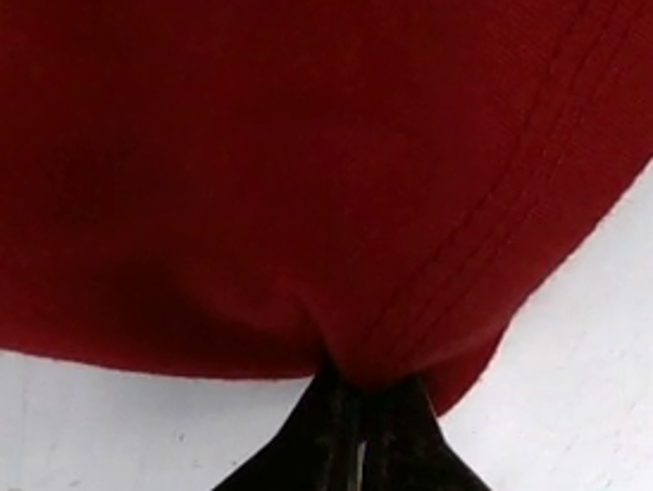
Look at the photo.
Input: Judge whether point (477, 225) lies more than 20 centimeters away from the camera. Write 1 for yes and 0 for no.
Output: 0
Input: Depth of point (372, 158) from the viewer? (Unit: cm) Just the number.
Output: 12
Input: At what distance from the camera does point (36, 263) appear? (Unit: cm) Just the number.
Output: 12
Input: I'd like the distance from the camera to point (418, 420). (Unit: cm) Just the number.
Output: 11
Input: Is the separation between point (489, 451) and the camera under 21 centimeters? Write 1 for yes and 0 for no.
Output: 1
